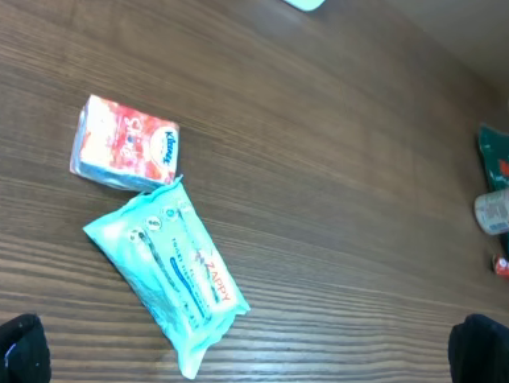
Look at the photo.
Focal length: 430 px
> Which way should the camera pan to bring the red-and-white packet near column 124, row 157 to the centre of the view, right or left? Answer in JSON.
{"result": "left"}
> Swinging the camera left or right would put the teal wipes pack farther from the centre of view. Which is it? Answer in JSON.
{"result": "right"}
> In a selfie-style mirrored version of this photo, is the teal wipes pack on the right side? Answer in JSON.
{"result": "yes"}
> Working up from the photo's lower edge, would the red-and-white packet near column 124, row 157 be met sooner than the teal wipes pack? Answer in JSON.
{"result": "no"}
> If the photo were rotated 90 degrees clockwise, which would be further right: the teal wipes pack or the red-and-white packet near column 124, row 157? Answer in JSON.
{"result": "the red-and-white packet"}
